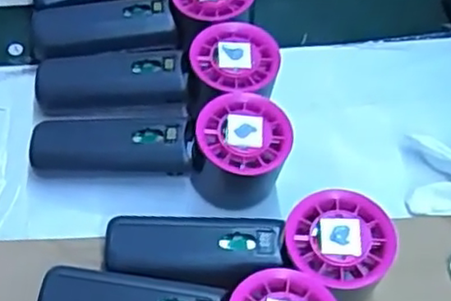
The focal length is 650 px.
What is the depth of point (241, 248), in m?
0.342
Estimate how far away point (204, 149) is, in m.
0.384
